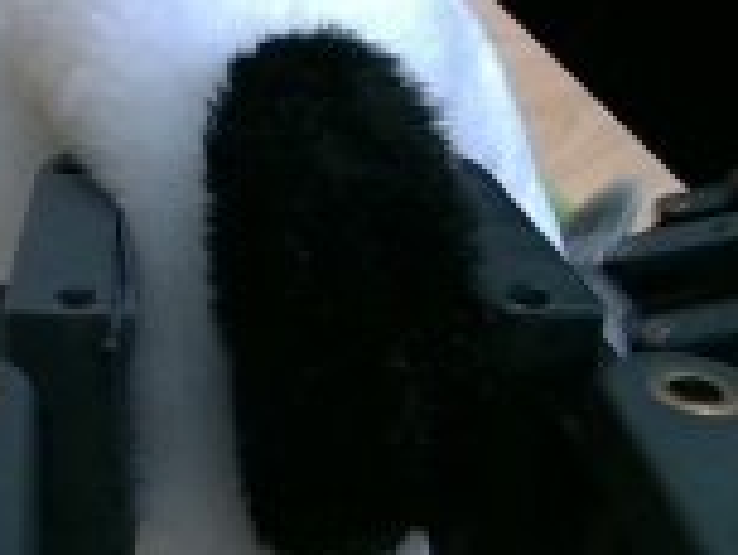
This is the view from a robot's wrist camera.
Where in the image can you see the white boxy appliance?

not in the image

Tell me the distance between the camera and pixel (677, 248). Use millimetres. Number only.

270

Find the distance between the black ear at pixel (335, 306) and the camera. Use millimetres. Number only.

87

In this picture, how far from the camera is pixel (7, 412) in millimetres? Number only.

69

